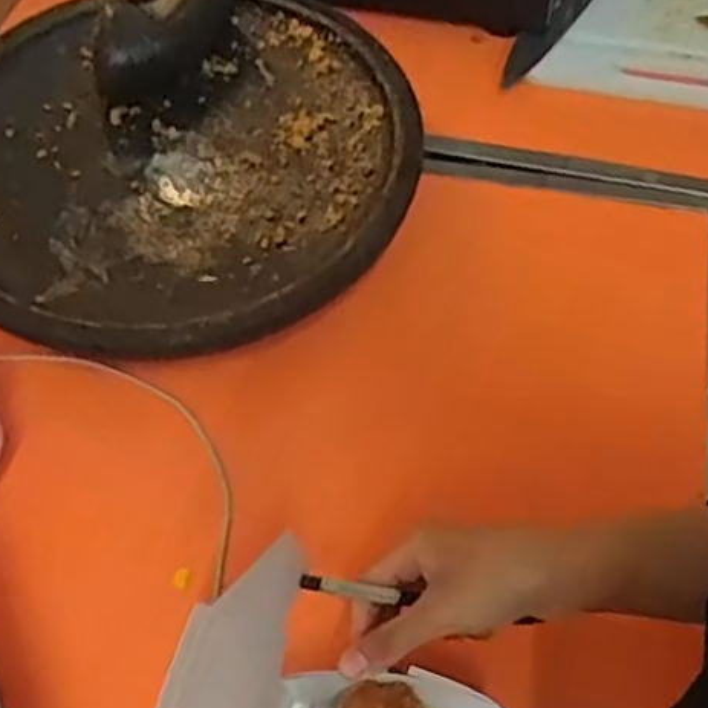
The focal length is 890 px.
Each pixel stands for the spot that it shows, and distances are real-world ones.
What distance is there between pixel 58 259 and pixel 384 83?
0.864 ft

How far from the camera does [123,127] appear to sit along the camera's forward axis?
27.07 inches

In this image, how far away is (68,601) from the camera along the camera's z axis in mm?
632

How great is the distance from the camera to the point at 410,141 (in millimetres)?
623

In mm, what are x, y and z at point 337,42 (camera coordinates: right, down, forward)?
(-11, -236, 696)

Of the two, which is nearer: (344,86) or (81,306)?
(81,306)

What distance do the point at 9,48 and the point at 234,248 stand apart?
23.6 cm

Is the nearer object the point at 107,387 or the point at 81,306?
the point at 81,306

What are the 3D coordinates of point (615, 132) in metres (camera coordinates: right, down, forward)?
(0.222, -0.186, 0.746)

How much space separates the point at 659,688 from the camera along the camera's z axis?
43.0 centimetres

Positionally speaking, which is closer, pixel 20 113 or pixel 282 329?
pixel 282 329

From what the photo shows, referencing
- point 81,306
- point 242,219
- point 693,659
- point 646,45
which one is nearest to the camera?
point 693,659

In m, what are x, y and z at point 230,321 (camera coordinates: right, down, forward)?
(-0.074, -0.019, 0.557)

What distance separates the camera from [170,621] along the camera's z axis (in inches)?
26.20

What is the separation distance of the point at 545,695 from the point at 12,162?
51.1 cm

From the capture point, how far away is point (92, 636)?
0.637 m

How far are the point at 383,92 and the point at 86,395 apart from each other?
1.002 feet

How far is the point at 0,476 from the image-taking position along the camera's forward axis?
2.027 ft

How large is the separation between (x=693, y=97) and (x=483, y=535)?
472 mm

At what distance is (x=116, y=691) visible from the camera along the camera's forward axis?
0.633 metres

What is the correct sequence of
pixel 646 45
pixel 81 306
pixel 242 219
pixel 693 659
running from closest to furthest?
pixel 693 659 → pixel 81 306 → pixel 242 219 → pixel 646 45

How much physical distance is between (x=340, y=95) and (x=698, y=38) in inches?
12.21

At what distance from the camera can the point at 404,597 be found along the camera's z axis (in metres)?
0.459
